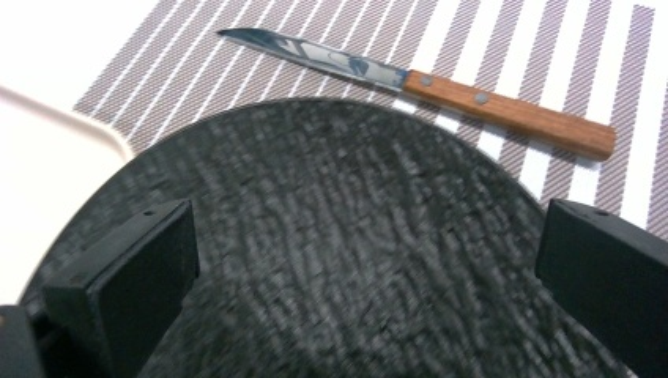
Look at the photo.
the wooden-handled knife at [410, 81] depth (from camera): 6.5 inches.
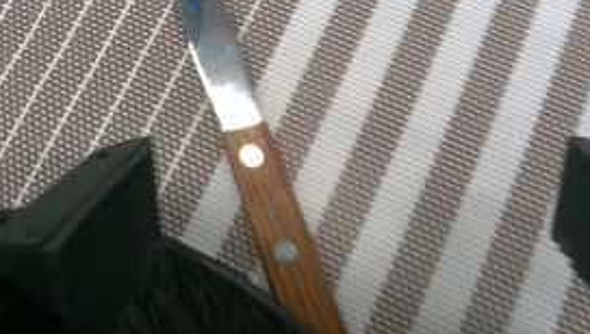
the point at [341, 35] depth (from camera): 5.6 inches.
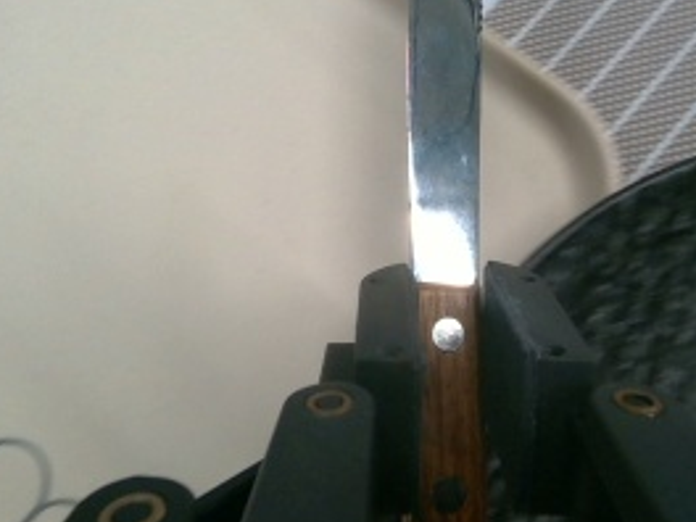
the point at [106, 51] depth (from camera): 7.2 inches.
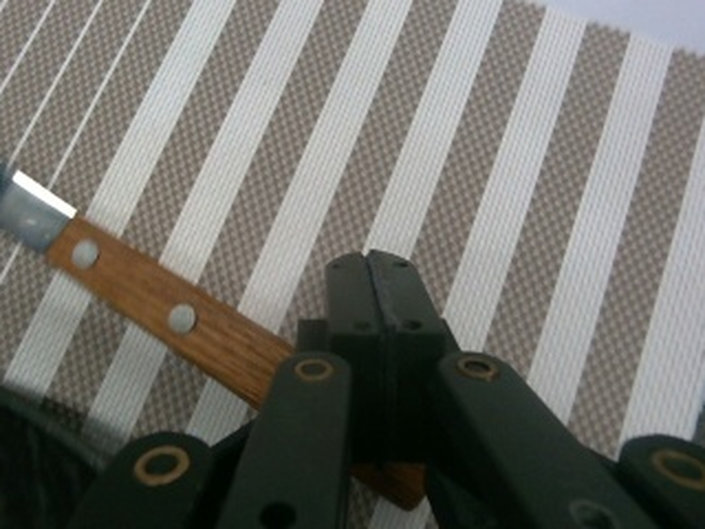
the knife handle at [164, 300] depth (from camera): 3.9 inches.
